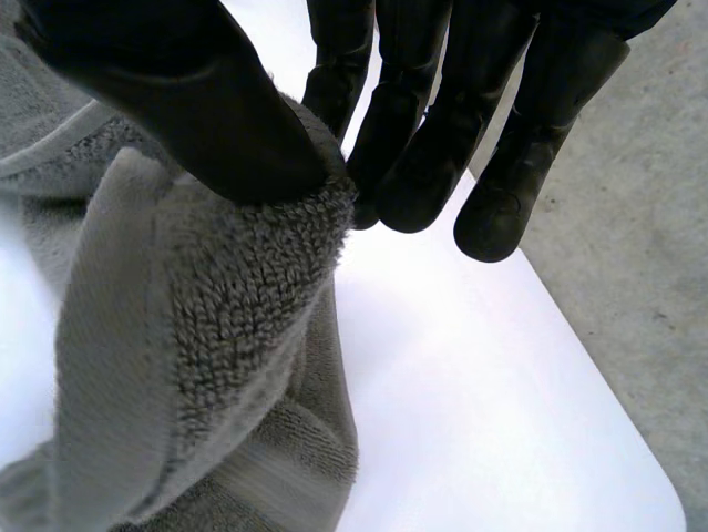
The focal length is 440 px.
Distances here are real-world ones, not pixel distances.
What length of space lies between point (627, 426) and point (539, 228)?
0.29 m

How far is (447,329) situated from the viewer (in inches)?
18.51

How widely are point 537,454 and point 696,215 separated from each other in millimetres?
341

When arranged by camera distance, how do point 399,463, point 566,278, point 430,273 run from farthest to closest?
point 566,278 > point 430,273 > point 399,463

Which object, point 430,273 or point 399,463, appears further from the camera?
point 430,273

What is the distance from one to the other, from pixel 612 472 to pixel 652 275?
24.9cm

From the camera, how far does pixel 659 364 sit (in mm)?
571

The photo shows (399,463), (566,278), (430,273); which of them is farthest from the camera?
(566,278)

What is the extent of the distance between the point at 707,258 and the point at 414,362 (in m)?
0.39

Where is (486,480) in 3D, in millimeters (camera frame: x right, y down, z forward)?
(122, 197, 401)

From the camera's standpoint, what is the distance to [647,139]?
0.54m

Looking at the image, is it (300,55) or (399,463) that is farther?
(300,55)

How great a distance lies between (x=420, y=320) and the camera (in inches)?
17.83

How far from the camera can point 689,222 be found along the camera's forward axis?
20.56 inches

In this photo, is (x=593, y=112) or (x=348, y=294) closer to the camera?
(x=348, y=294)

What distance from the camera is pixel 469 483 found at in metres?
0.39

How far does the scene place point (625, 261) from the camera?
0.58m

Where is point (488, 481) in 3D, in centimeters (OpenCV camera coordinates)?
(12.3, 19.8, 40.2)

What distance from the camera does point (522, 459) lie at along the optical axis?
43.8 centimetres

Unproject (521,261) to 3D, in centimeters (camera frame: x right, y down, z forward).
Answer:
(24.7, -0.8, 64.7)

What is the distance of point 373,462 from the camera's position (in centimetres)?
35.2

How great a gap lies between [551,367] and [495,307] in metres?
0.10
